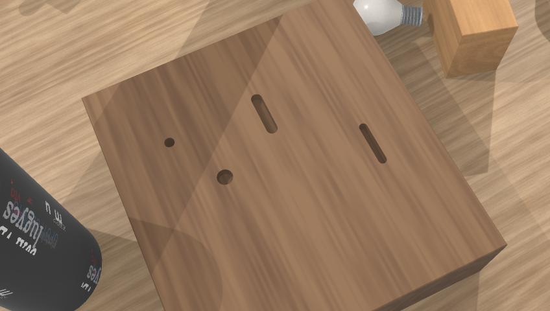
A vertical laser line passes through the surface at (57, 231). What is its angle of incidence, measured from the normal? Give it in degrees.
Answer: 90
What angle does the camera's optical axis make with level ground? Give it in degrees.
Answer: 66
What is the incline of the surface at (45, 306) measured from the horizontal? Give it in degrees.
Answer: 90
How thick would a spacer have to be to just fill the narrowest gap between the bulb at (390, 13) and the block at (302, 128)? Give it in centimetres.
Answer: 1
